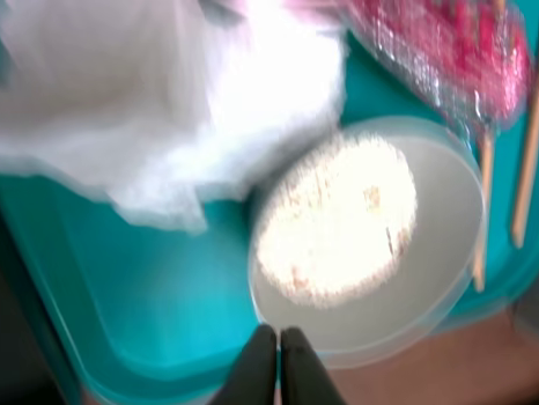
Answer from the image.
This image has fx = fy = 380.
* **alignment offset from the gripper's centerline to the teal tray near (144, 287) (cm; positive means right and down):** (-7, 5)
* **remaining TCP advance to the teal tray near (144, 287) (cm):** 9
